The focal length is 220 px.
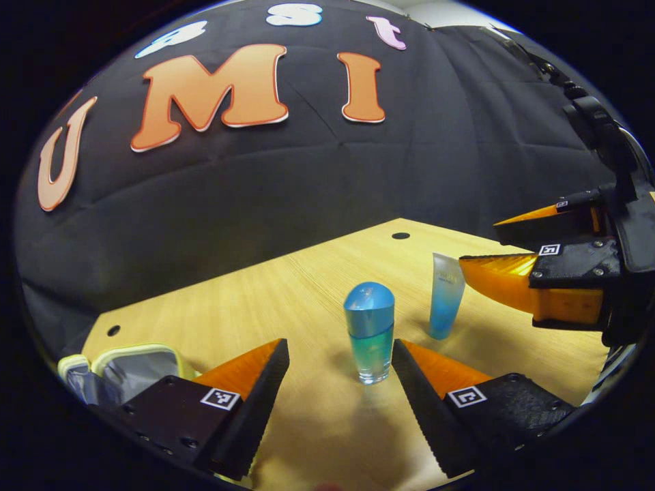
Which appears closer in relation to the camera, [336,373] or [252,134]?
[336,373]

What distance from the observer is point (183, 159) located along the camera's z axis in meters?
0.37

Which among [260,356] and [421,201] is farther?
[421,201]

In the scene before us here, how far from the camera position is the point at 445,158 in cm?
50.8

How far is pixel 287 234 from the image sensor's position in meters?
0.58

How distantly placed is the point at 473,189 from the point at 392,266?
396 mm

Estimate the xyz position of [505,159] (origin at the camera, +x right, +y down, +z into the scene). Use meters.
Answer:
(0.543, -0.307, 0.453)

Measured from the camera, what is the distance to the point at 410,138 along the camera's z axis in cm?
50.3

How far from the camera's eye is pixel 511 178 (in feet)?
1.57

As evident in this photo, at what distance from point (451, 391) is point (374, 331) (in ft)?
0.32

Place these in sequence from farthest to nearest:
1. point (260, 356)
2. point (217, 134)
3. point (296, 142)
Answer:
point (296, 142), point (217, 134), point (260, 356)

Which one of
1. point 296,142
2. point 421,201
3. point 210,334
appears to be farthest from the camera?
point 421,201

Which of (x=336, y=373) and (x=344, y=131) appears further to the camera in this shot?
(x=344, y=131)

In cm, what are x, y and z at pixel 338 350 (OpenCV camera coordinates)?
(1.3, 15.8, 26.0)

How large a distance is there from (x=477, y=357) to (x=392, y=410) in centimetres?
13.1

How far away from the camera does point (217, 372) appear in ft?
0.29

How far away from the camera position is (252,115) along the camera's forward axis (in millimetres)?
399

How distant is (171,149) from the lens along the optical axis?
0.34m

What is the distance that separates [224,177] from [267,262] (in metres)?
0.28

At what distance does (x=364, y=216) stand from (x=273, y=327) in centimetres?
49.1

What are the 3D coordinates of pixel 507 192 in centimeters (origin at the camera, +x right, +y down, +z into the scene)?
(57.5, -19.9, 50.5)

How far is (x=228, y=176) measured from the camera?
0.44 m

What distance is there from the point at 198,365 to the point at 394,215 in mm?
714
